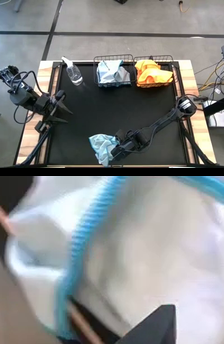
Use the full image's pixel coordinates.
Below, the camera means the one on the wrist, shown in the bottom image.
1. Distance of the surface at (201, 308) relative to the bright teal hem at (223, 193)?
About 5.3 centimeters, straight-line.
2. Distance of the surface at (133, 275) relative to the surface at (156, 272)?
About 1.3 centimeters, straight-line.
3. Distance of the surface at (201, 269) relative to the surface at (205, 206)?
About 2.8 centimeters, straight-line.
4. Distance of the surface at (131, 244) relative to the surface at (180, 205)?
About 3.3 centimeters, straight-line.
5. Estimate depth: the surface at (201, 269).
It's roughly 16.2 centimeters from the lens.
6. What depth would a depth sensor at the camera report for the bright teal hem at (223, 193)?
It's about 14.6 centimeters away.
